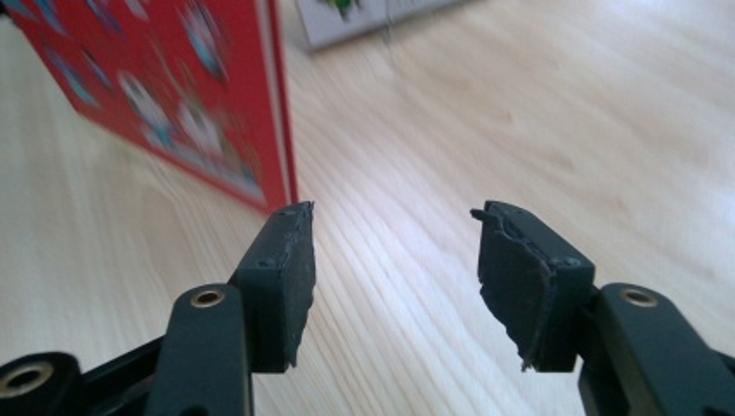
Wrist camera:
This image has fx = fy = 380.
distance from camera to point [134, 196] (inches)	9.7
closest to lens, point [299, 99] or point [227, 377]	point [227, 377]
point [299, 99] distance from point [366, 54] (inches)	2.7
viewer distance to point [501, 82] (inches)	10.6
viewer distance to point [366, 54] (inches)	11.8
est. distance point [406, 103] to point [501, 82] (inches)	2.8
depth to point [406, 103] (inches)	10.5
